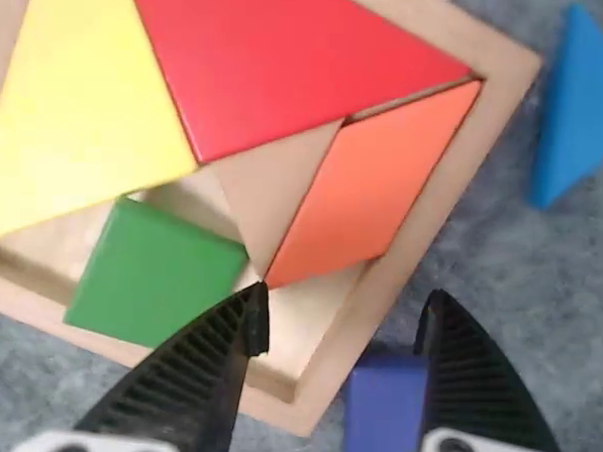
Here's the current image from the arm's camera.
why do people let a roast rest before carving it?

resting helps the meat hold on to its juices so less runs out when it's cut.

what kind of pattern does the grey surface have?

mottled, blotchy grey

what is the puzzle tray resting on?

a grey mottled surface

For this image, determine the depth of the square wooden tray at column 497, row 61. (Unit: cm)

11.0 cm

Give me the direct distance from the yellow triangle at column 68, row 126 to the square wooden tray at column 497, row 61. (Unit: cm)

10.5 cm

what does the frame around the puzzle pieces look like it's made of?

it looks like it's made of light-coloured wood.

